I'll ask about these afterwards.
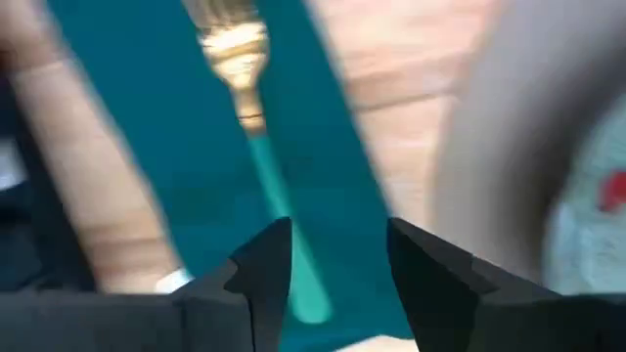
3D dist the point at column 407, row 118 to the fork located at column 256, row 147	7.9 cm.
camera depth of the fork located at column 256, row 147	16.8 cm.
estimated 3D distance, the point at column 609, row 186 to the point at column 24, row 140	31.5 cm.
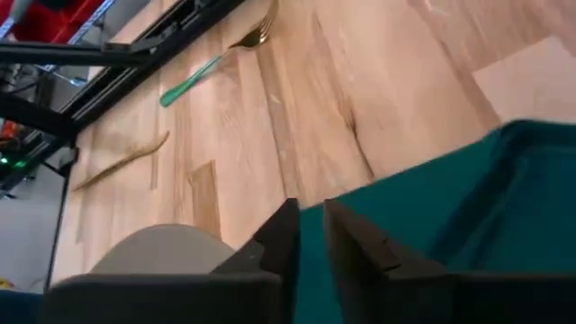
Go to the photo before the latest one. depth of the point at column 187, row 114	16.9 cm.
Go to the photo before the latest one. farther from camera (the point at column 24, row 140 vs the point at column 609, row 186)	The point at column 24, row 140.
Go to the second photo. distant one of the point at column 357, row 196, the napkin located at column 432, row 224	The point at column 357, row 196.
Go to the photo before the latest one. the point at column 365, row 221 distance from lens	17.3 cm.
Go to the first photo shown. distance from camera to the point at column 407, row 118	15.7 cm.
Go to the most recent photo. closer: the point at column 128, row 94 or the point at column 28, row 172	The point at column 128, row 94.
